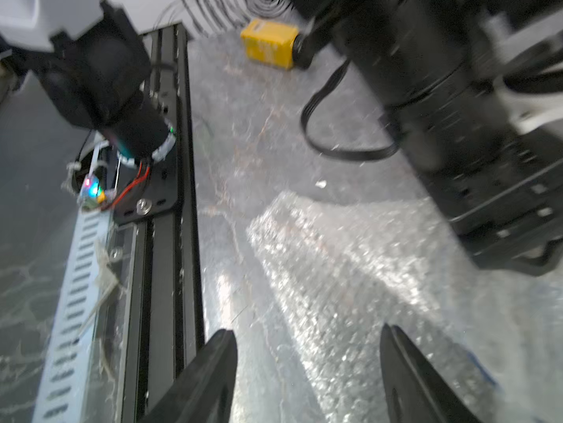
<question>tcp to the yellow box near (x=270, y=44) along the approach axis, how far
Round it.</question>
<answer>It's 35 cm.</answer>
<question>The yellow box near (x=270, y=44) — how much sideways and how much up or down to line up? Round it.</question>
<answer>That's 6 cm left and 9 cm up.</answer>
<question>By how much should the gripper move forward to bring its tips level with the flat sheet near (x=345, y=264)? Round it.</question>
<answer>Approximately 12 cm.</answer>
